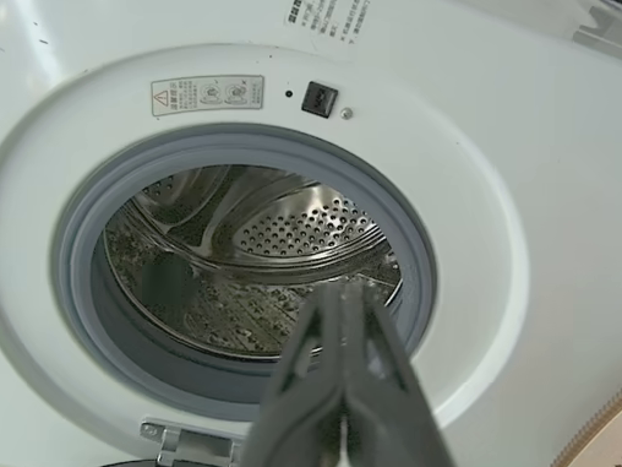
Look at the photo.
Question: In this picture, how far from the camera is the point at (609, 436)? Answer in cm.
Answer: I'd estimate 55.6 centimeters.

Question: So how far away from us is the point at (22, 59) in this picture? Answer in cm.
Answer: It's about 42.0 centimeters away.

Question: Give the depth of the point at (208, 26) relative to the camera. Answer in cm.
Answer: 40.3 centimeters from the camera.

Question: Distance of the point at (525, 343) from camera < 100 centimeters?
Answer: Yes.

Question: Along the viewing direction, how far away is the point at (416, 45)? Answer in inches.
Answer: Estimated at 16.1 inches.

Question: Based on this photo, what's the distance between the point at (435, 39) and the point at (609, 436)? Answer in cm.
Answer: It comes to 40.9 centimeters.

